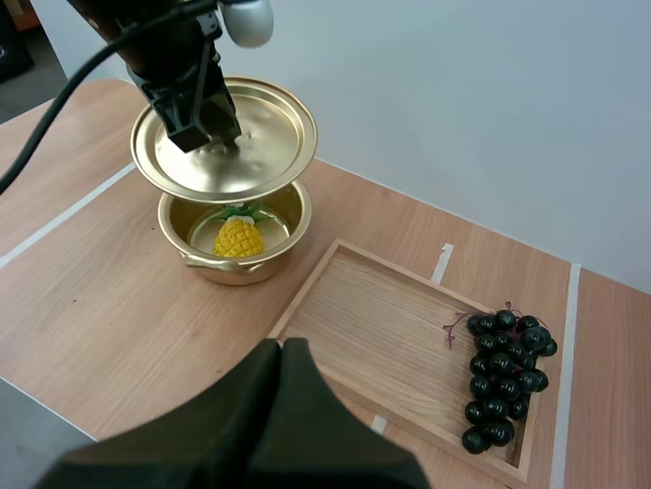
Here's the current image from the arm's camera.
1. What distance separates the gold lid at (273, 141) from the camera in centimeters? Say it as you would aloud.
thirty-nine centimetres
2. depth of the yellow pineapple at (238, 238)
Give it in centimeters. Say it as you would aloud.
forty-three centimetres
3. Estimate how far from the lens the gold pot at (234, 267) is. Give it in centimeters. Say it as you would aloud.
thirty-eight centimetres
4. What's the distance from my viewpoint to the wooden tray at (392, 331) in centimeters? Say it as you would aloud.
forty-three centimetres
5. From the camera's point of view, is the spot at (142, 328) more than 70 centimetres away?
no
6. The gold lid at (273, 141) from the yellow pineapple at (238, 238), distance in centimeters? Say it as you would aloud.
eleven centimetres
